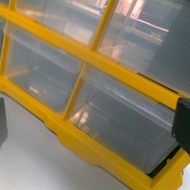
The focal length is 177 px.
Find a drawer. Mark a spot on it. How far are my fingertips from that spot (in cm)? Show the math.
Where the fingertips would meet: pixel (87, 102), depth ≈ 11.2 cm
Drawer: pixel (123, 125), depth ≈ 18.7 cm
Ahead = object depth − fingertip depth = 18.7 − 11.2 = 7.5 cm
Right of the fingertips ≈ 4.3 cm
Down from the fingertips ≈ 2.9 cm
Straight-line distance = √(ahead² + right² + down²) = √(7.5² + 4.3² + 2.9²) = 9.1 cm
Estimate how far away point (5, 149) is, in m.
0.187
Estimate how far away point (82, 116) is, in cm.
21.0
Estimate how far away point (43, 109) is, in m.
0.228
